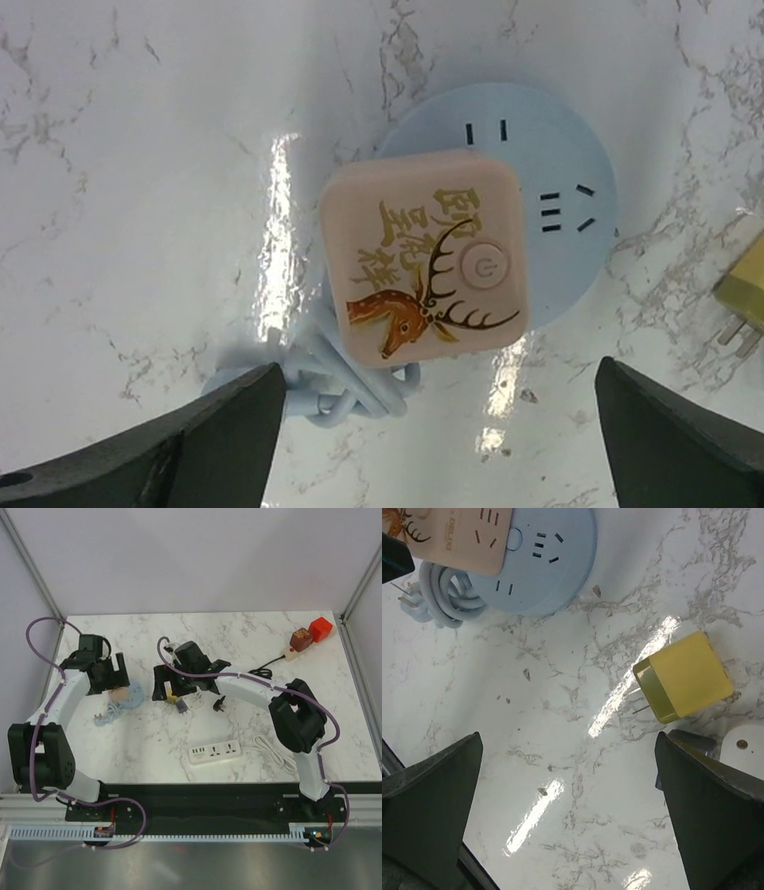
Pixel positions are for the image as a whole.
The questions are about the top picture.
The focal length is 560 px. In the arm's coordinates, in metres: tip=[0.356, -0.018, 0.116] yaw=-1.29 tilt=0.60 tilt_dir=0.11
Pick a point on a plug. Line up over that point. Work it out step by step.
Plug: at (421, 265)
Going straight down, the gripper lands at: (431, 354)
Error right in the picture ≈ -0.002 m
Error up in the picture ≈ 0.028 m
Picture right, in the arm's axes = (cos(yaw), sin(yaw)) = (cos(-1.29), sin(-1.29)) = (0.277, -0.961)
Picture up, in the arm's axes = (-sin(yaw), cos(yaw)) = (0.961, 0.277)
Move = error right * picture right + error up * picture up = -0.002 * (0.277, -0.961) + 0.028 * (0.961, 0.277) = (0.026, 0.010) m
Goal = tip + move = (0.356, -0.018) + (0.026, 0.010) = (0.382, -0.008) m
Length of the move = sqrt(0.026^2 + 0.010^2) = 0.028 m
Lined up to begin with (within 0.02 m)? 0.028 >= 0.02, so no
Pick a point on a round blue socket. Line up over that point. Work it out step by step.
Round blue socket: at (556, 145)
Going straight down, the gripper lands at: (431, 354)
Error right in the picture ≈ 0.053 m
Error up in the picture ≈ 0.060 m
Picture right, in the arm's axes = (cos(yaw), sin(yaw)) = (cos(-1.29), sin(-1.29)) = (0.277, -0.961)
Picture up, in the arm's axes = (-sin(yaw), cos(yaw)) = (0.961, 0.277)
Move = error right * picture right + error up * picture up = 0.053 * (0.277, -0.961) + 0.060 * (0.961, 0.277) = (0.072, -0.034) m
Goal = tip + move = (0.356, -0.018) + (0.072, -0.034) = (0.428, -0.052) m
Length of the move = sqrt(0.072^2 + (-0.034)^2) = 0.080 m
Lined up to begin with (within 0.02 m)? 0.080 >= 0.02, so no
